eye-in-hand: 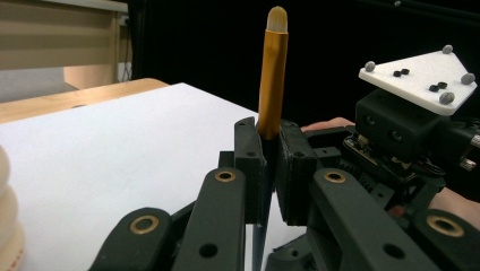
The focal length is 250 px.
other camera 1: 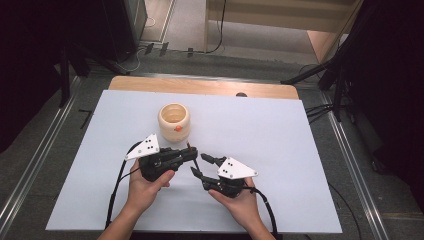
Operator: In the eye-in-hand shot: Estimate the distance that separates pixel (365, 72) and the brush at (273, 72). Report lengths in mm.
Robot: 88
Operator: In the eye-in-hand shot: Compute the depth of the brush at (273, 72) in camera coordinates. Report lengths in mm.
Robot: 90
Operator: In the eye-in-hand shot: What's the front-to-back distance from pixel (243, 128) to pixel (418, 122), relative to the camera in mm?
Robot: 27
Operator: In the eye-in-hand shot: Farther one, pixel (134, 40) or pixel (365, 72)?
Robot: pixel (134, 40)
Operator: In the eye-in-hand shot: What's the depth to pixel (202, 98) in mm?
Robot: 550
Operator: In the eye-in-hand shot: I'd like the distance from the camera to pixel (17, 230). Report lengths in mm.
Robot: 174
